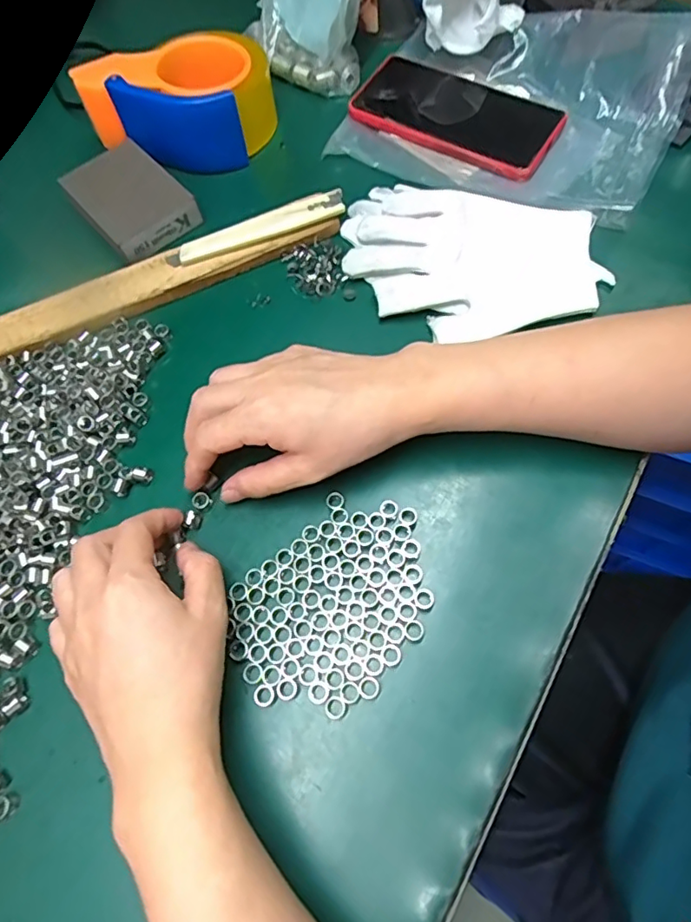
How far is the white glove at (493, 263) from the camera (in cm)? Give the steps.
Endpoints: (346, 252), (616, 283)
Physical size ≈ 19.0 cm
Size in pixels = sqrt((616 - 346)^2 + (283 - 252)^2) = 272 px
Focal length ≈ 540 px
Distance from the camera = focal length * physical size / size in pixels = 540 * 19.0 / 272 = 37.7 cm
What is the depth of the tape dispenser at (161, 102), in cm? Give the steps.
Endpoints: (80, 101), (274, 101)
Physical size ≈ 16.1 cm
Size in pixels = 274 - 80 = 194 px
Distance from the camera = focal length * physical size / size in pixels = 540 * 16.1 / 194 = 44.8 cm
